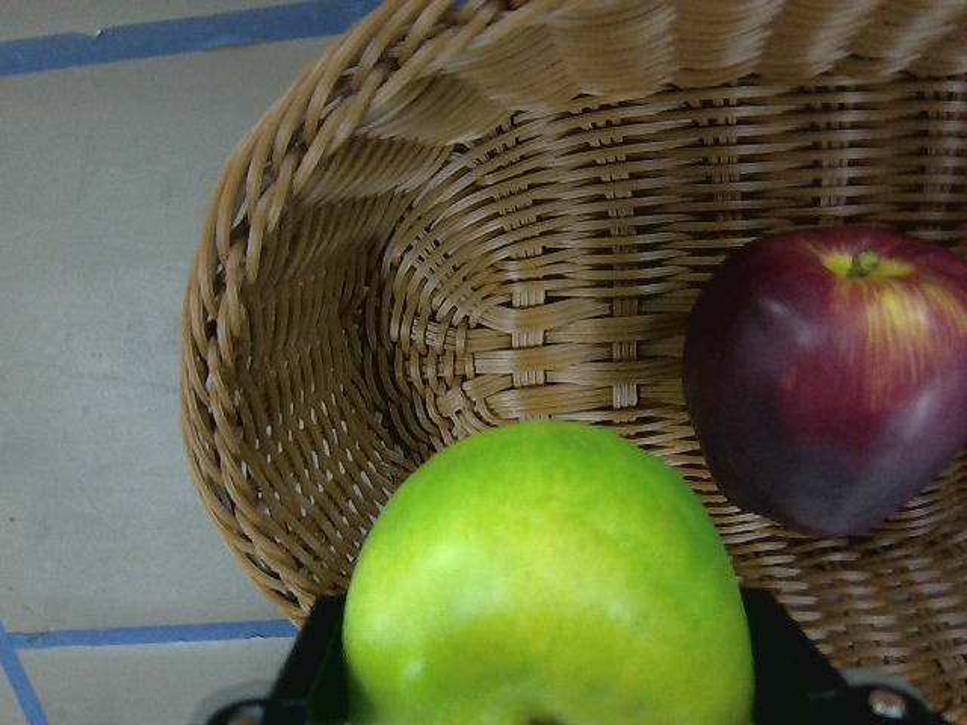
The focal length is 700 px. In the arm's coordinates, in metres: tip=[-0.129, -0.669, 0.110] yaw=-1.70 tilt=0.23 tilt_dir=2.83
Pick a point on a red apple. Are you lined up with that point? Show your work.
Red apple: pixel (827, 333)
Where the gripper would land: (530, 426)
Error right in the picture: about 0.071 m
Error up in the picture: about 0.056 m
Picture right, in the arm's axes = (cos(yaw), sin(yaw)) = (cos(-1.70), sin(-1.70)) = (-0.129, -0.992)
Picture up, in the arm's axes = (-sin(yaw), cos(yaw)) = (0.992, -0.129)
Move = error right * picture right + error up * picture up = 0.071 * (-0.129, -0.992) + 0.056 * (0.992, -0.129) = (0.046, -0.078) m
New position = tip + move = (-0.129, -0.669) + (0.046, -0.078) = (-0.083, -0.747) m
Length of the move = sqrt(0.046^2 + (-0.078)^2) = 0.091 m
Lined up (within 0.02 m)? 0.091 >= 0.02, so no
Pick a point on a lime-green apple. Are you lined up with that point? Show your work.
Lime-green apple: pixel (546, 580)
Where the gripper would land: (530, 426)
Error right in the picture: about 0.000 m
Error up in the picture: about 0.033 m, after correcting for the viewing angle (in raw pixels, the point is below the landing spot)
Picture right, in the arm's axes = (cos(yaw), sin(yaw)) = (cos(-1.70), sin(-1.70)) = (-0.129, -0.992)
Picture up, in the arm's axes = (-sin(yaw), cos(yaw)) = (0.992, -0.129)
Move = error right * picture right + error up * picture up = 0.000 * (-0.129, -0.992) + 0.033 * (0.992, -0.129) = (0.033, -0.004) m
New position = tip + move = (-0.129, -0.669) + (0.033, -0.004) = (-0.096, -0.673) m
Length of the move = sqrt(0.033^2 + (-0.004)^2) = 0.033 m
Lined up (within 0.02 m)? 0.033 >= 0.02, so no
